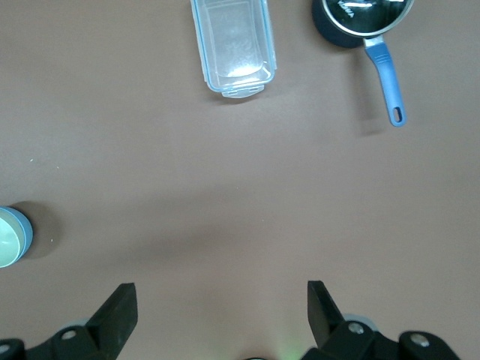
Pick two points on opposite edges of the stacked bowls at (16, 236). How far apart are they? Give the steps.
Actual size ≈ 10.7 cm
Endpoints: (16, 210), (16, 261)
Size in pixels = 261 - 210 = 51 px
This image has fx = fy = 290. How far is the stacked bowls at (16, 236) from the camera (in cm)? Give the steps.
Distance from the camera = focal length * actual size / size in pixels = 290 * 10.7 / 51 = 60.8 cm
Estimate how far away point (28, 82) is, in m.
0.613
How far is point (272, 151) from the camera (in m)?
0.638
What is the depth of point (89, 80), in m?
0.613
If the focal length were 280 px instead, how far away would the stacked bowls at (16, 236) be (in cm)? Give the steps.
Distance from the camera = focal length * actual size / size in pixels = 280 * 10.7 / 51 = 58.7 cm
